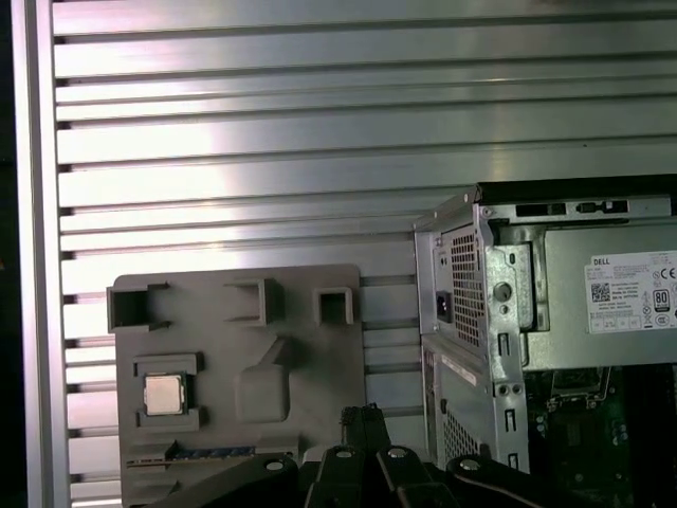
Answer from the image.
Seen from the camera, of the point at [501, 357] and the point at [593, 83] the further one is the point at [593, 83].
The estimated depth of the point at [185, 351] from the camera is fifteen inches.
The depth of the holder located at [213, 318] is fifteen inches.
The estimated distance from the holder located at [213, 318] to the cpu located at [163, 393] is three inches.
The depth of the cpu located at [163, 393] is fourteen inches.
